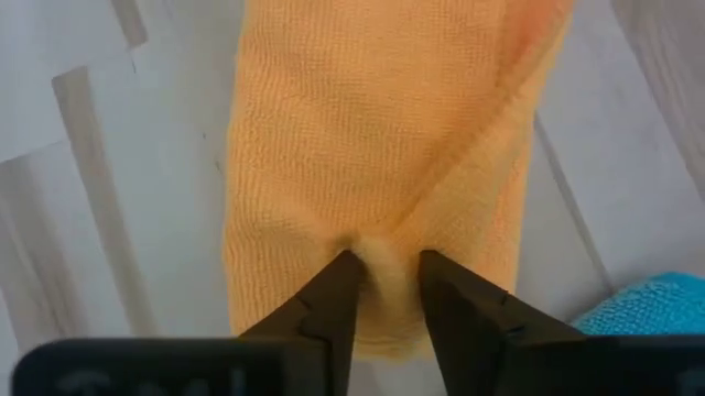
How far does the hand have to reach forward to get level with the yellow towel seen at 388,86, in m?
0.034 m
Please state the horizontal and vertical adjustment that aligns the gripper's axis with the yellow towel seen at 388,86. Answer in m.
0.002 m right / 0.049 m up
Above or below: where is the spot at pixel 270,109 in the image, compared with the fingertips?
above
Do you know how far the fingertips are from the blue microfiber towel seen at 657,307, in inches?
3.5 in
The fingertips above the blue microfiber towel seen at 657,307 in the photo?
yes
